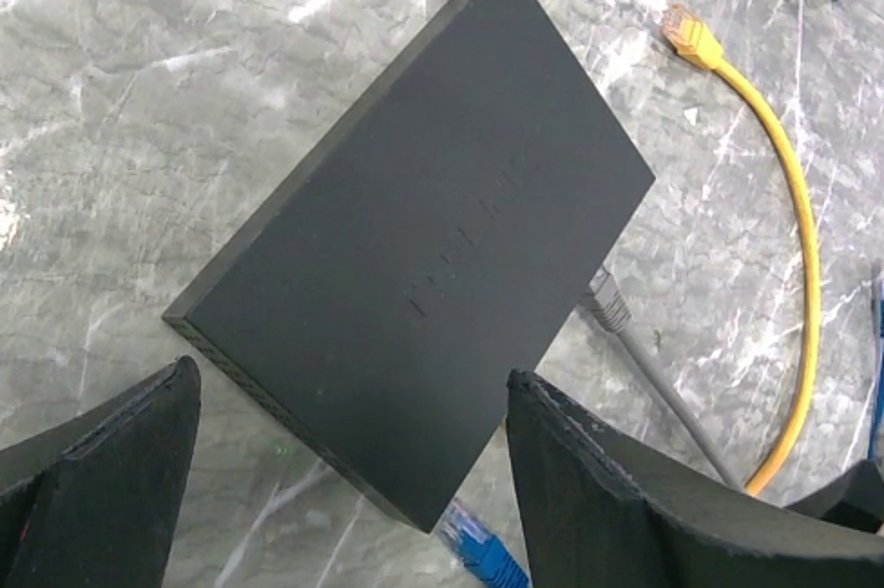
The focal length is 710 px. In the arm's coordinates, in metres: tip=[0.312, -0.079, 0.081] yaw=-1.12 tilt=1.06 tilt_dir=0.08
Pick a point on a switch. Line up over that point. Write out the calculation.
Switch: at (419, 259)
Where the gripper would land: (268, 374)
Gap right in the image ~ 0.046 m
Gap up in the image ~ 0.033 m
Image right, in the arm's axes = (cos(yaw), sin(yaw)) = (cos(-1.12), sin(-1.12)) = (0.436, -0.900)
Image up, in the arm's axes = (-sin(yaw), cos(yaw)) = (0.900, 0.436)
Move = gap right * image right + gap up * image up = 0.046 * (0.436, -0.900) + 0.033 * (0.900, 0.436) = (0.050, -0.027) m
Goal = tip + move = (0.312, -0.079) + (0.050, -0.027) = (0.362, -0.106) m
Distance to move = sqrt(0.050**2 + (-0.027)**2) = 0.057 m
Lined up before moving (within 0.02 m)? 0.057 >= 0.02, so no
